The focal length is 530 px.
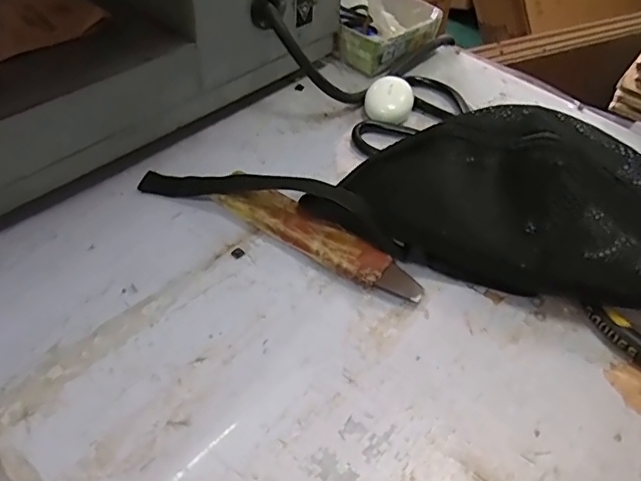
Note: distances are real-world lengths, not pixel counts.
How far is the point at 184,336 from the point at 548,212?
27.2cm

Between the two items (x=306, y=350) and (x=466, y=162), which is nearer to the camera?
(x=306, y=350)

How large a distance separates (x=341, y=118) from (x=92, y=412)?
347 mm

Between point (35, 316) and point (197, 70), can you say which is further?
point (197, 70)

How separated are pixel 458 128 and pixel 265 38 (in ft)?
0.678

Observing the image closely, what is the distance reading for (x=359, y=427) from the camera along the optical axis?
0.318m

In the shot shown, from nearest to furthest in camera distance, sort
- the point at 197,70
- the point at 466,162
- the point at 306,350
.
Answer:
the point at 306,350, the point at 466,162, the point at 197,70

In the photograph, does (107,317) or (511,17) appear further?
(511,17)

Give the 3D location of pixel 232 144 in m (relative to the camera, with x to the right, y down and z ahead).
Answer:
(-0.083, -0.090, 0.492)

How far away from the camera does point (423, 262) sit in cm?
39.5

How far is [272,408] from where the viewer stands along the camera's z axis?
32.3 cm

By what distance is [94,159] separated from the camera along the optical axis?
0.429 m

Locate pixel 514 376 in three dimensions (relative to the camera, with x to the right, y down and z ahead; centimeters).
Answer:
(12.8, 8.9, 34.5)

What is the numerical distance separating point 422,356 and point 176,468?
16.7cm

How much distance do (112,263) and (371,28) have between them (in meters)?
0.395

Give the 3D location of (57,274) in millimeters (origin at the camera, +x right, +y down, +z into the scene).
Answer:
(-190, 25, 381)

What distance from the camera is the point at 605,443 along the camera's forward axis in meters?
0.316

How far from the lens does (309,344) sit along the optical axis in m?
0.353

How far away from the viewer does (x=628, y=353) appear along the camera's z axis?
35.0 cm

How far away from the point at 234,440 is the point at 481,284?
20.5 centimetres

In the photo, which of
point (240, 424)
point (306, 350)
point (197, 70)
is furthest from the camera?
point (197, 70)

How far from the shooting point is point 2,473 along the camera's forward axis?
0.291 meters

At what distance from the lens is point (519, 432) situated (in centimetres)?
32.0
